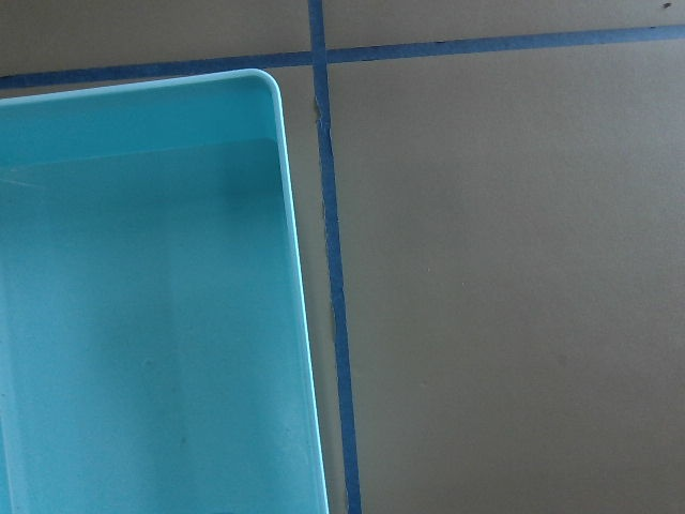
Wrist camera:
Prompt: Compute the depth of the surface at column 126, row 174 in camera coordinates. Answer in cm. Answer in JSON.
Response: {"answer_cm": 35.7}

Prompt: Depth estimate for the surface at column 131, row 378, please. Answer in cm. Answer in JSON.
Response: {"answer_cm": 35.8}

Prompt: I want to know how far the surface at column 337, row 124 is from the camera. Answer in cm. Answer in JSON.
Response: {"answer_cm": 36.2}

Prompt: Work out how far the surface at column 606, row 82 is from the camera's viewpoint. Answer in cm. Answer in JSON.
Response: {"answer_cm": 36.5}

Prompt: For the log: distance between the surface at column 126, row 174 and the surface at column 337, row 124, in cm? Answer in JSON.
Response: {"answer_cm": 15.6}

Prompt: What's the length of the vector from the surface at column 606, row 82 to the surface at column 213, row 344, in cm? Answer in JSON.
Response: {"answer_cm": 34.7}

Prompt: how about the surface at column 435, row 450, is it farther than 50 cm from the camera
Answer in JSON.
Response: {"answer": false}

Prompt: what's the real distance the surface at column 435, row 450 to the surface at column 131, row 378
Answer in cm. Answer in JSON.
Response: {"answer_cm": 22.7}

